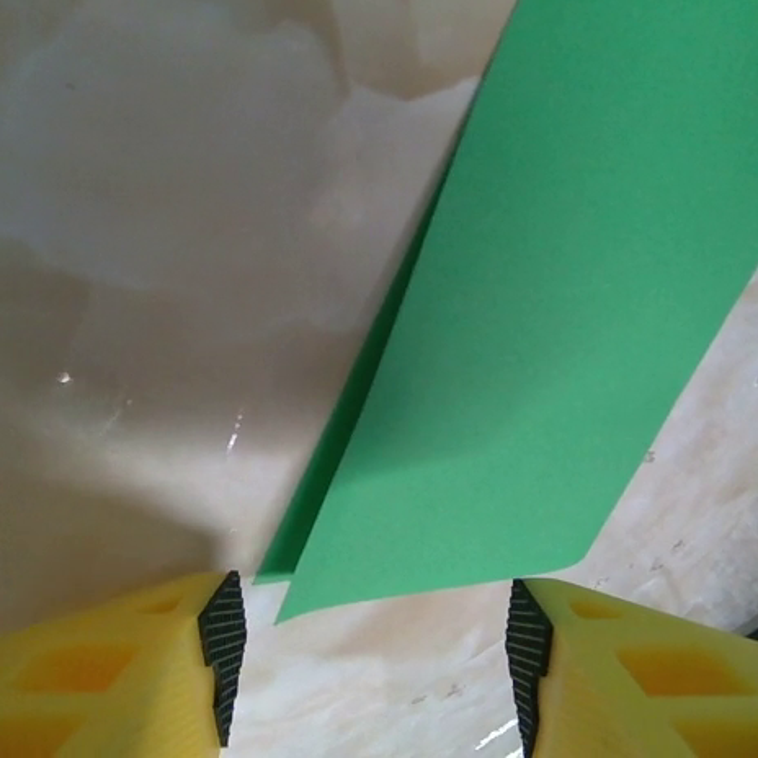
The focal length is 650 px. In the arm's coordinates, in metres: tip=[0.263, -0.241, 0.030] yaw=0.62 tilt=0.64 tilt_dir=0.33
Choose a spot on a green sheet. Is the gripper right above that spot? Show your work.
Green sheet: pixel (655, 116)
Where the gripper would land: (318, 532)
Offset right in the image ≈ 0.061 m
Offset up in the image ≈ 0.057 m
Image right, in the arm's axes = (cos(yaw), sin(yaw)) = (cos(0.62), sin(0.62)) = (0.814, 0.581)
Image up, in the arm's axes = (-sin(yaw), cos(yaw)) = (-0.581, 0.814)
Move = offset right · image right + offset up · image up = 0.061 · (0.814, 0.581) + 0.057 · (-0.581, 0.814) = (0.017, 0.082) m
Goal = tip + move = (0.263, -0.241) + (0.017, 0.082) = (0.280, -0.159) m
Length of the move = √(0.017² + 0.082²) = 0.084 m
Lined up (within 0.02 m)? 0.084 ≥ 0.02, so no
